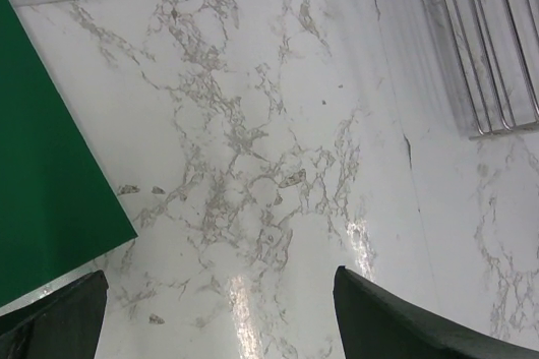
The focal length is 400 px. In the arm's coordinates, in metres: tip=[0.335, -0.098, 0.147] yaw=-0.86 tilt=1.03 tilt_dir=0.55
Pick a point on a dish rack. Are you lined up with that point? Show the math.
Dish rack: pixel (493, 20)
Going straight down, the gripper lands at: (171, 283)
Offset right in the image ≈ 0.310 m
Offset up in the image ≈ 0.253 m
Image right, in the arm's axes = (cos(yaw), sin(yaw)) = (cos(-0.86), sin(-0.86)) = (0.652, -0.758)
Image up, in the arm's axes = (-sin(yaw), cos(yaw)) = (0.758, 0.652)
Move = offset right × image right + offset up × image up = 0.310 × (0.652, -0.758) + 0.253 × (0.758, 0.652) = (0.394, -0.070) m
Goal = tip + move = (0.335, -0.098) + (0.394, -0.070) = (0.729, -0.168) m
Length of the move = √(0.394² + (-0.070)²) = 0.400 m
Lined up (within 0.02 m)? 0.400 ≥ 0.02, so no
